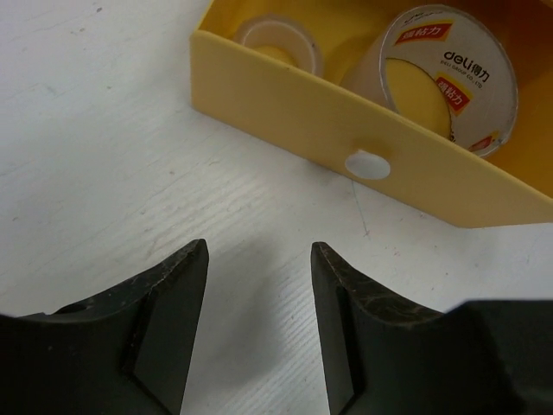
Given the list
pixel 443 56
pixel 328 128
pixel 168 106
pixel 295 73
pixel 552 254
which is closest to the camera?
pixel 295 73

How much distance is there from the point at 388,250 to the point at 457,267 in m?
0.05

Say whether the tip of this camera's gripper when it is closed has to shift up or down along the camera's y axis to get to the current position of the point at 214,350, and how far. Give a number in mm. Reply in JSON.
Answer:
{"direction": "down", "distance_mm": 51}

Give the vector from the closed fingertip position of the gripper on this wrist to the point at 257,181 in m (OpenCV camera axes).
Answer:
(-0.002, -0.032, 0.034)

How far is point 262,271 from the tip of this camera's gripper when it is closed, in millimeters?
30

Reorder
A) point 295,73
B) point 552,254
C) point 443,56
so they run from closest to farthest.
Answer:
point 295,73 → point 443,56 → point 552,254

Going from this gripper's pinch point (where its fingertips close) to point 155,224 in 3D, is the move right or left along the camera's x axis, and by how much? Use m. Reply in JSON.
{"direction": "left", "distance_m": 0.051}

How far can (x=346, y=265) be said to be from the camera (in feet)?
0.37

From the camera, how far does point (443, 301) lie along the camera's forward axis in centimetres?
20.0

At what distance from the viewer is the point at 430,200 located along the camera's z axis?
0.19 metres

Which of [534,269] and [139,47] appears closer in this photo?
[139,47]

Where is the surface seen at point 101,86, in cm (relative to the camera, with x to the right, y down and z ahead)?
(-8.6, -6.3, 17.1)

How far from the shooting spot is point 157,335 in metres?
0.09

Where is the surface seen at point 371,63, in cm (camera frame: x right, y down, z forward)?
(5.1, -7.3, 16.7)

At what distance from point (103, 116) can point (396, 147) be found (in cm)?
14.2

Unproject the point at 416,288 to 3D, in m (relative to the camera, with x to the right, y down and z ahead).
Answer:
(0.086, 0.045, 0.197)

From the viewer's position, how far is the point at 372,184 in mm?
193

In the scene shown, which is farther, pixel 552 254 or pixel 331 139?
pixel 552 254

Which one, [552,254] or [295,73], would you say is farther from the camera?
[552,254]

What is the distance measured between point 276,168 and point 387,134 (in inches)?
2.57

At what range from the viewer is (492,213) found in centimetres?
17.5

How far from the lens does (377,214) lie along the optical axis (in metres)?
0.20

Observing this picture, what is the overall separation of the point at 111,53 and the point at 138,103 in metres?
0.03

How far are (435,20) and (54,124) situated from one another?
0.670 feet

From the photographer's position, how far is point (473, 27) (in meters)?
0.18

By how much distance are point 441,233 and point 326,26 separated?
0.15m

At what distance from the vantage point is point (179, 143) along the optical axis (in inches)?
6.95
